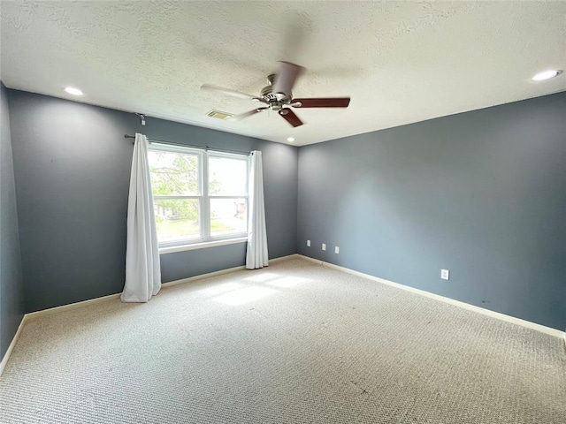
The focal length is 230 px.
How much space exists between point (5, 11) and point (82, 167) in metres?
1.76

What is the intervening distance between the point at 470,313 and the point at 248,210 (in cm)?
347

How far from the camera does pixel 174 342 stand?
212 centimetres

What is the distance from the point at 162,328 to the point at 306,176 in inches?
140

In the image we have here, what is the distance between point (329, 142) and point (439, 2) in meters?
3.13

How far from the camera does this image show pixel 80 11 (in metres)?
1.27

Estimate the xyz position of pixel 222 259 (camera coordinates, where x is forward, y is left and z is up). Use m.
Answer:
(3.91, 1.04, -0.81)

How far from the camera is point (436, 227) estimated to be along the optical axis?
3.03 metres

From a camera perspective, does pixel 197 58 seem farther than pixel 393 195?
No

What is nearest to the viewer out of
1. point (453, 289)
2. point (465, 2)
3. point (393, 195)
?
point (465, 2)

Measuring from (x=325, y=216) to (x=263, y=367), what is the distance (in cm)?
301

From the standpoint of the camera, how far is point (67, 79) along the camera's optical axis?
2070mm

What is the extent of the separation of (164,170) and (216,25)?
8.01 feet

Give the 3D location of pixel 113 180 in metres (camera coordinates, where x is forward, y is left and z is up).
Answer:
(2.89, 2.16, 0.40)

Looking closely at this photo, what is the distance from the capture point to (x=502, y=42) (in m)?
1.49

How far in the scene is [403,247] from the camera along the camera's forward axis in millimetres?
3354

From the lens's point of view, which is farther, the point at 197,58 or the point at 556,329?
the point at 556,329

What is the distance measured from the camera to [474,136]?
2.70m

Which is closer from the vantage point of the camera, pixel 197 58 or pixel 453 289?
pixel 197 58

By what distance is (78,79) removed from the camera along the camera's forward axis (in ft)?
6.79

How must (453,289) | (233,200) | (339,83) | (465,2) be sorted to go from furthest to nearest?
(233,200) → (453,289) → (339,83) → (465,2)

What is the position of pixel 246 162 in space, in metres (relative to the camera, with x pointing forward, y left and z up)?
(4.23, 0.68, 0.91)

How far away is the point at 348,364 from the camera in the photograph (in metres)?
1.87
